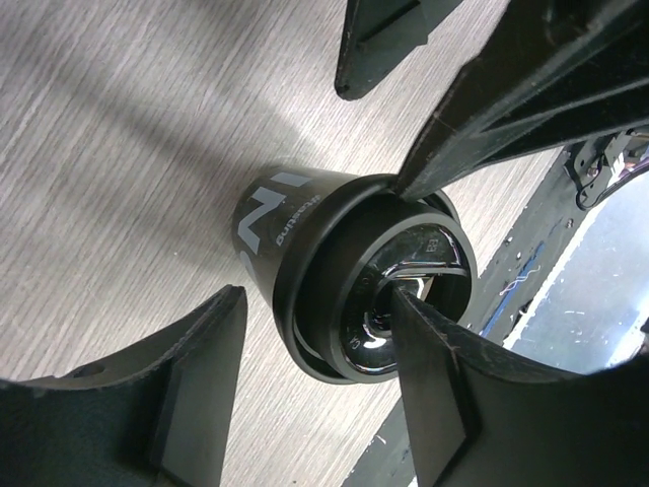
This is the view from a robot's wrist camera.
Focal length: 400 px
> Camera-to-spot at column 306, row 202 range (centimetres)? Digits only.
14.8
> Camera-to-spot at column 403, row 468 range (centimetres)? Digits only.
40.5
> Camera-to-spot at column 58, row 114 range (centimetres)? Digits only.
15.9
> Camera-to-spot at column 175, row 359 range (centimetres)? Digits only.
8.0
> Camera-to-spot at column 22, row 107 range (centimetres)? Digits only.
15.2
> Camera-to-spot at column 329, row 429 range (centimetres)? Digits only.
32.4
